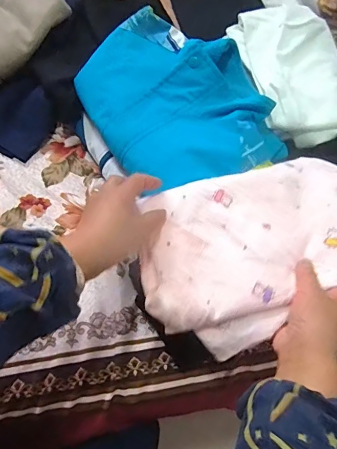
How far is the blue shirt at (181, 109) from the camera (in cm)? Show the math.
Endpoints: (138, 10), (243, 172)
Actual size ≈ 27.9 cm
Apparent size = sqrt((243 - 138)^2 + (172 - 10)^2) = 193 px
Focal length ≈ 400 px
Distance from the camera = focal length * actual size / apparent size = 400 * 27.9 / 193 = 57.8 cm
